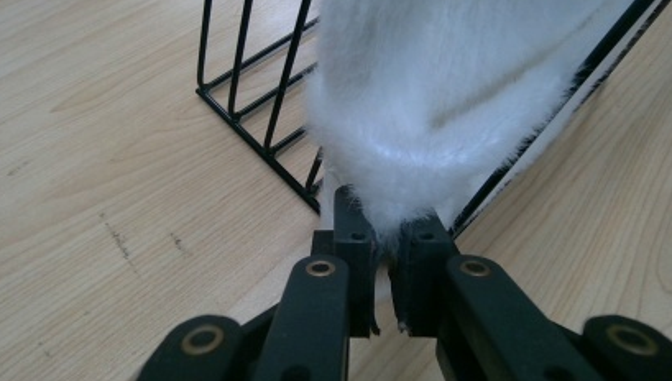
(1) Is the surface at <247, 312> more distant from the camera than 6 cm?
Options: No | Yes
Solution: Yes
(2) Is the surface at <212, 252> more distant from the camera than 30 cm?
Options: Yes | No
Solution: No
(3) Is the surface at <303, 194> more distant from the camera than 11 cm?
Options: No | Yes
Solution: Yes
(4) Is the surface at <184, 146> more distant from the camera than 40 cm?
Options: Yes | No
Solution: No
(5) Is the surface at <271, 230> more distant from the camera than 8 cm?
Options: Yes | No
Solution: Yes
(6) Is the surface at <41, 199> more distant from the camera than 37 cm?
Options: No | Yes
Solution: No
